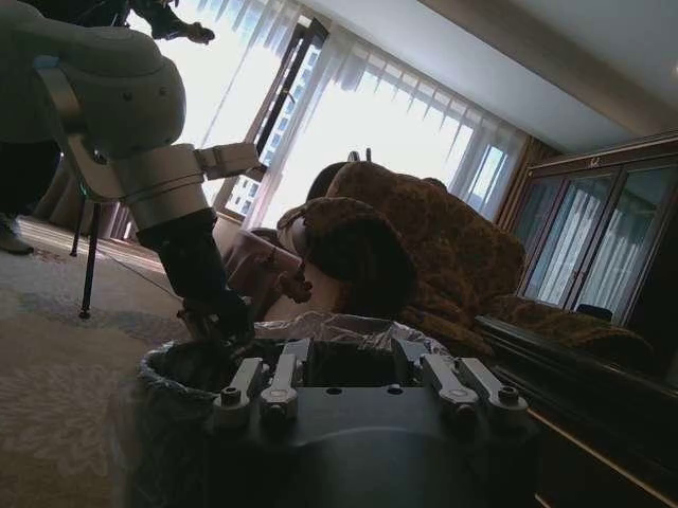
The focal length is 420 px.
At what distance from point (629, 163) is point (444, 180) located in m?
1.443

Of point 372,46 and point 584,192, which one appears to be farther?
point 372,46

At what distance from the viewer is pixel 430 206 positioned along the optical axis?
1.776 m

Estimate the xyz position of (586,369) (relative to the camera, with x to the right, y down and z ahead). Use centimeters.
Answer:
(31.1, 13.9, 50.5)

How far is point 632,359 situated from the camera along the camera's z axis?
128.4 cm

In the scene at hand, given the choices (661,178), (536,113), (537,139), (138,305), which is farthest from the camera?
(537,139)

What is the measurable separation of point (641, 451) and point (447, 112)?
3756 millimetres

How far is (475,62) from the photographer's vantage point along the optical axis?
10.107 ft

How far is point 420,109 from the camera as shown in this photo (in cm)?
372.3

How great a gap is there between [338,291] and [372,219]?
0.712 ft

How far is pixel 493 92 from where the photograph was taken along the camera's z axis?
337.7 centimetres

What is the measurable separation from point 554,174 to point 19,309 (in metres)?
3.659

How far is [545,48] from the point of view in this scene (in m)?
2.873

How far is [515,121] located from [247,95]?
236.4cm

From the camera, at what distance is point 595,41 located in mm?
2665

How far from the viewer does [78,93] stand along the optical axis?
11.59 inches

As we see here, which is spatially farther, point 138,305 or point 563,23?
point 563,23

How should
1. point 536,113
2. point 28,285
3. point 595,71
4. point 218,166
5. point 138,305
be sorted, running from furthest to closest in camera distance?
point 536,113 > point 595,71 > point 138,305 > point 28,285 > point 218,166

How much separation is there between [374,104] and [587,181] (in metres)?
1.812

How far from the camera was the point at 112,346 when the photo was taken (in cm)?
120.1

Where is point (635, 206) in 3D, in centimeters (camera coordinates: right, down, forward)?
(191.9, -32.1, 261.0)

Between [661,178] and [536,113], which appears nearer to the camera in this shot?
[661,178]

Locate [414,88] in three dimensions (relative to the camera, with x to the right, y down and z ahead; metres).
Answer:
(0.726, -1.516, 3.698)
